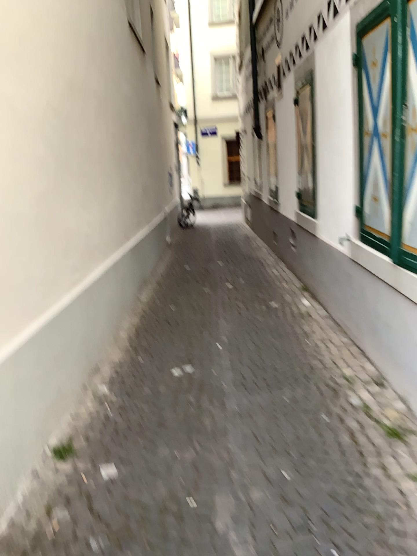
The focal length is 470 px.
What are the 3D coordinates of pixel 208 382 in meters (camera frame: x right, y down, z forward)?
(-0.01, 0.78, 3.45)

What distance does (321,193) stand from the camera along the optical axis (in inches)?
178

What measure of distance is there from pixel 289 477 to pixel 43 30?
2.94m

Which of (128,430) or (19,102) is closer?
(19,102)

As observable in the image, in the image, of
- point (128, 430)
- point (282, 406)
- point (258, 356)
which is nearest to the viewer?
point (128, 430)

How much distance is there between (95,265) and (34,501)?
2072 mm

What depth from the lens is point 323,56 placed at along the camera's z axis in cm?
422

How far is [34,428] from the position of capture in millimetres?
2412

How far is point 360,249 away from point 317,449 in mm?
1617

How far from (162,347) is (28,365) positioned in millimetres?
1889

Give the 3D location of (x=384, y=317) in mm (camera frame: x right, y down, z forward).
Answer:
(1154, 269, 3084)

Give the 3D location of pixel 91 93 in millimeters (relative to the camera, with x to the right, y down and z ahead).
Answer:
(-1004, -1555, 3975)

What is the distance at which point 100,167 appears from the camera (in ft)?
13.8

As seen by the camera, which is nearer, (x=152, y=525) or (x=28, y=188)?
(x=152, y=525)

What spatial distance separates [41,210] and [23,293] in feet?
1.79

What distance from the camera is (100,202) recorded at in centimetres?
416

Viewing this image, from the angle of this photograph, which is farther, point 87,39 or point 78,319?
point 87,39

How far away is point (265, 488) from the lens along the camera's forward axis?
2248 millimetres

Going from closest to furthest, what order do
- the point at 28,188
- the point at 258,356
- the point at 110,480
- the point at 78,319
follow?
1. the point at 110,480
2. the point at 28,188
3. the point at 78,319
4. the point at 258,356

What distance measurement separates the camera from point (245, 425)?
282 cm

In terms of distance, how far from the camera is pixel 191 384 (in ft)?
11.2

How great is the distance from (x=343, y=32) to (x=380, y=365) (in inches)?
103

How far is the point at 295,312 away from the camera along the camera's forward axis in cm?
492
